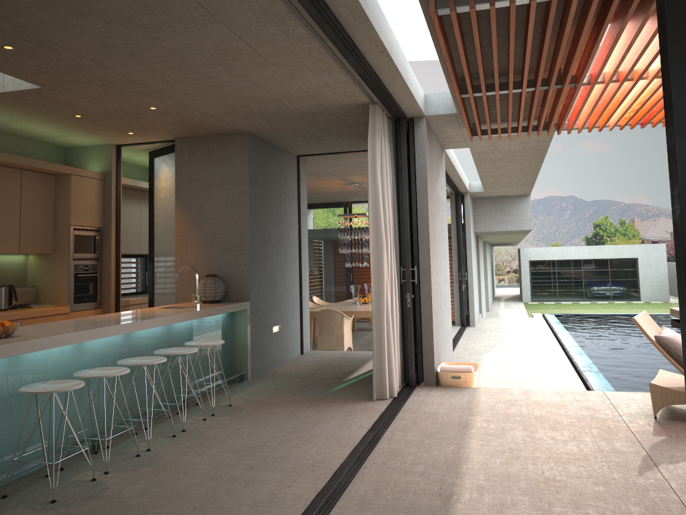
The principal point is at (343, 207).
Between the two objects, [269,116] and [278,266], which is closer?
[269,116]

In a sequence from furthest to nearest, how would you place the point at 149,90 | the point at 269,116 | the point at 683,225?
the point at 269,116 → the point at 149,90 → the point at 683,225

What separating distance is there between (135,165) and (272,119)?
3.75m

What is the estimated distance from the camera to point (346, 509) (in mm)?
3288

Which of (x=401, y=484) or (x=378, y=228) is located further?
(x=378, y=228)

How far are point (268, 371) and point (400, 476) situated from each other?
12.8ft

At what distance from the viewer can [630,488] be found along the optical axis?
3474mm

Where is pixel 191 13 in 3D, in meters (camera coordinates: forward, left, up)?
(3.78, 0.97, 1.24)

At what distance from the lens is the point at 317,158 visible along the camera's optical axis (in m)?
9.24

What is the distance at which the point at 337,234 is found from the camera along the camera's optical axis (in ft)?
53.2

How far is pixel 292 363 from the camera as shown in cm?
798

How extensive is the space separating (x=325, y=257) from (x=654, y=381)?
11.6 metres

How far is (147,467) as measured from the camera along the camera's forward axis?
13.1 feet

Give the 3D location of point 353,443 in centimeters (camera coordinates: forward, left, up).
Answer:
(440, -8, -175)

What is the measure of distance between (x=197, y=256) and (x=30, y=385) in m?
3.58

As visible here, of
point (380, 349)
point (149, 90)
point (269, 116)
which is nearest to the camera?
point (149, 90)

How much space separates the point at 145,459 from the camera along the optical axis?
4173 mm

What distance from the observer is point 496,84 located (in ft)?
15.9

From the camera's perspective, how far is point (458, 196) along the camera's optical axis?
14.5 metres

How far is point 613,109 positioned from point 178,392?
5.08 m

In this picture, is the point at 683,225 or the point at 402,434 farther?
the point at 402,434

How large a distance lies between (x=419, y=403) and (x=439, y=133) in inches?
137

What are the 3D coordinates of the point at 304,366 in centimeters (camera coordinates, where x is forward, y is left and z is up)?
(769, 50, -206)
